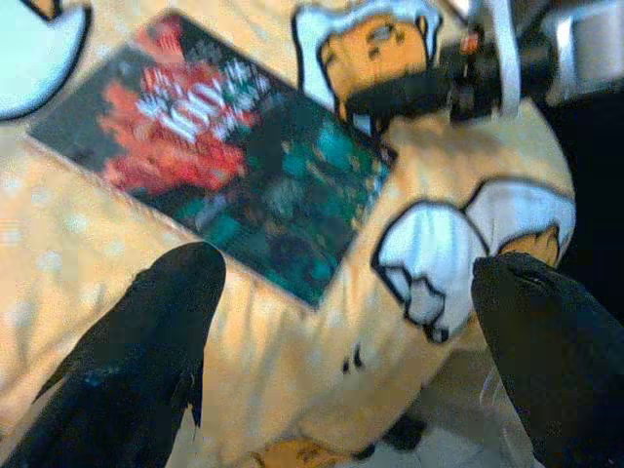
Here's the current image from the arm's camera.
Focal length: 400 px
> The book at (180, 121) length in inches? Roughly is fine. Leave out the unit.
8
